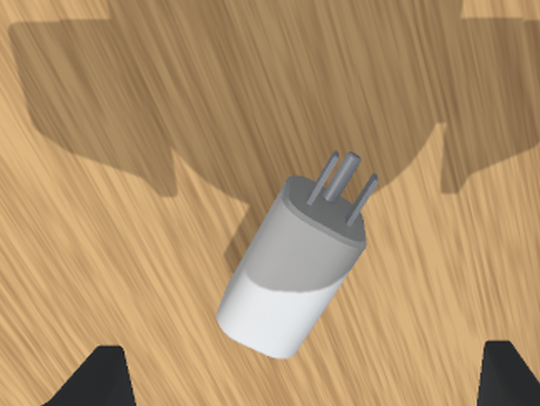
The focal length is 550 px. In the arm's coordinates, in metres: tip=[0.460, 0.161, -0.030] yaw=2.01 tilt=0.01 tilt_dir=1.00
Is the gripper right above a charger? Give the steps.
Charger: at (296, 262)
Going straight down, the gripper lands at: (313, 285)
Gap right in the image ≈ -0.005 m
Gap up in the image ≈ 0.007 m
Image right, in the arm's axes = (cos(yaw), sin(yaw)) = (cos(2.01), sin(2.01)) = (-0.425, 0.905)
Image up, in the arm's axes = (-sin(yaw), cos(yaw)) = (-0.905, -0.425)
Move = gap right × image right + gap up × image up = -0.005 × (-0.425, 0.905) + 0.007 × (-0.905, -0.425) = (-0.004, -0.007) m
Target = tip + move = (0.460, 0.161) + (-0.004, -0.007) = (0.456, 0.154) m
Length of the move = √((-0.004)² + (-0.007)²) = 0.008 m
Lined up (within 0.02 m)? 0.008 < 0.02, so yes
